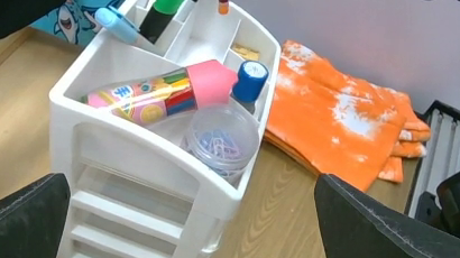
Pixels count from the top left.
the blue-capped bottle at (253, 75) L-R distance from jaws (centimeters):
right by 4.6
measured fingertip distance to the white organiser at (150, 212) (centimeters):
27.7
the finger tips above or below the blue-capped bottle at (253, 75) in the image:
below
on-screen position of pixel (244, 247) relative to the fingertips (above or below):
below
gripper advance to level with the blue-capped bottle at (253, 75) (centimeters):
20.8
